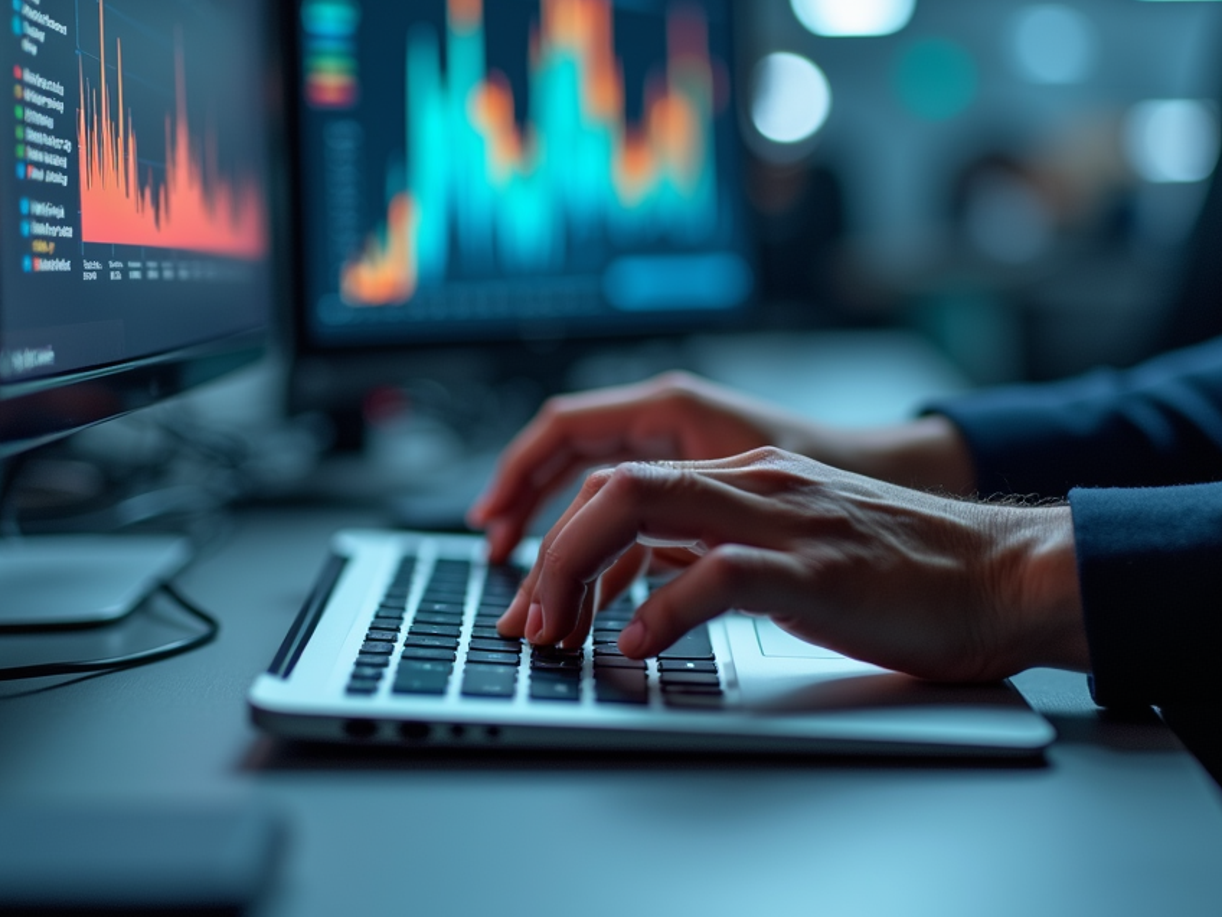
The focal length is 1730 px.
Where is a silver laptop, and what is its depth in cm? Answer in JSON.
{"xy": [496, 689], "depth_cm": 48.2}
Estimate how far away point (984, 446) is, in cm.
71.2
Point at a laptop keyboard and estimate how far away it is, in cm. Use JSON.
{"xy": [518, 661], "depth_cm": 51.0}
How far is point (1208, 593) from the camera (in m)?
0.504
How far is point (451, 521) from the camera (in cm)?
71.3
